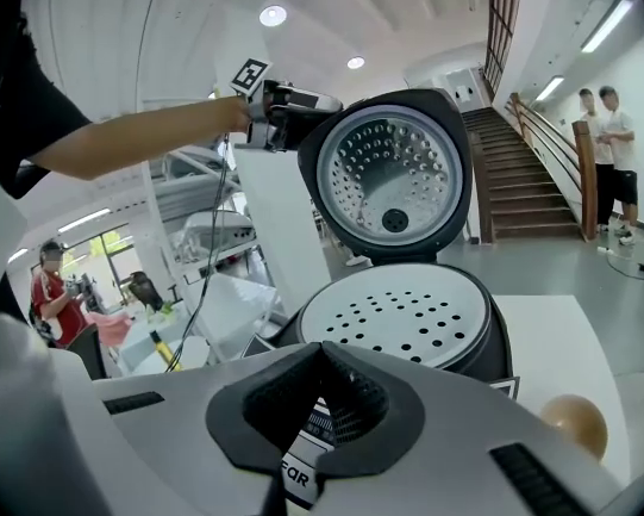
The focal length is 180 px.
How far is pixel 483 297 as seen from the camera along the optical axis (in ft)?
0.509

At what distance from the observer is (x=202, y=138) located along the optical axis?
258 millimetres

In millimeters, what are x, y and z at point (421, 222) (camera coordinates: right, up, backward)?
(180, 64, -295)

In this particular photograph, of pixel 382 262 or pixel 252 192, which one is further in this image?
pixel 252 192

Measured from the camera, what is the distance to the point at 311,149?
0.865 ft

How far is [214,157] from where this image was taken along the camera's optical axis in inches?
34.44

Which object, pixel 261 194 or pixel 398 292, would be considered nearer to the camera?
pixel 398 292

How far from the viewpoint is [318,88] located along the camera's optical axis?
18.734 ft

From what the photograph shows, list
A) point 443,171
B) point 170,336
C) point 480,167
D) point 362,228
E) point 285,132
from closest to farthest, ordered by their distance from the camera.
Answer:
point 443,171 → point 285,132 → point 362,228 → point 170,336 → point 480,167

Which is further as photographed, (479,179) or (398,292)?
(479,179)

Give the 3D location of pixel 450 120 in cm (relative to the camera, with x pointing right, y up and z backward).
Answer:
(16.1, 17.2, -16.2)

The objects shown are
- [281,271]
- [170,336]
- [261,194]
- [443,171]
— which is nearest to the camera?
[443,171]

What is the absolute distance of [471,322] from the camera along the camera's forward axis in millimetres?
165

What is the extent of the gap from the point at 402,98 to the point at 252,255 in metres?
4.619

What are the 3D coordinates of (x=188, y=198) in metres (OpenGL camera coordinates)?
(-0.884, 0.392, -0.999)

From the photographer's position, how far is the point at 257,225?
90.2 centimetres

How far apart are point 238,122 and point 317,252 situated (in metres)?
0.779

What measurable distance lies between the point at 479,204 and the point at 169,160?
2754 mm

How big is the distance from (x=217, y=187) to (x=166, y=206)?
0.369 m

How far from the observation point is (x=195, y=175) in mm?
762

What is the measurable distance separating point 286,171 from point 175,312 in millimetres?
1398

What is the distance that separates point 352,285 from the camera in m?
0.316

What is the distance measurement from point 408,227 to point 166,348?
3.045 feet
